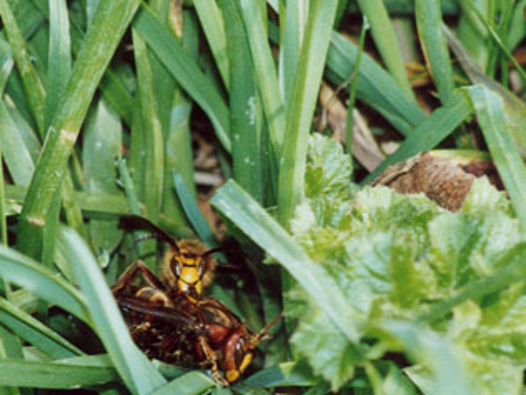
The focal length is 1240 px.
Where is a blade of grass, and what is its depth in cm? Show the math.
Pixel: (287, 254)
Edges: (222, 187), (357, 340)
Span in pixels = sqrt((357 - 222)**2 + (340 - 187)**2) = 204 px
Real span ~ 2.1 cm
Depth = focal length * real span / span in pixels = 1240 * 2.1 / 204 = 12.8 cm
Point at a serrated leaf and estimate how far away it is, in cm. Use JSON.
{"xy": [420, 277], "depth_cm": 12.7}
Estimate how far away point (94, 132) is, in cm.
17.4
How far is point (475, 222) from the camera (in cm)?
12.9
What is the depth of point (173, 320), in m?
0.17
